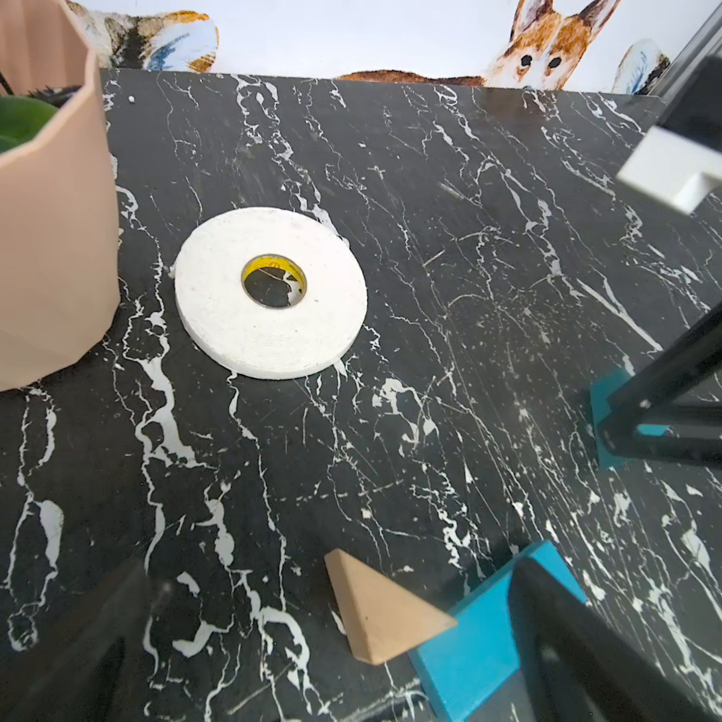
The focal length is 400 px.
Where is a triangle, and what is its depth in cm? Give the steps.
Location: (389, 620)
Edge pixels: (352, 653), (395, 583)
Span in pixels = √((395 − 352)² + (653 − 583)²) = 82 px
Actual span ≈ 3.4 cm
Distance = focal length × actual span / span in pixels = 400 × 3.4 / 82 = 16.6 cm
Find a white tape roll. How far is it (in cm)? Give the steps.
Location: (265, 342)
Edge pixels: (175, 293), (366, 293)
Span in pixels = 366 − 175 = 191 px
Actual span ≈ 11.8 cm
Distance = focal length × actual span / span in pixels = 400 × 11.8 / 191 = 24.7 cm
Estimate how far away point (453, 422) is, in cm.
24.6
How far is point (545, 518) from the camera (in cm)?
22.9
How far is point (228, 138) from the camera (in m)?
0.329
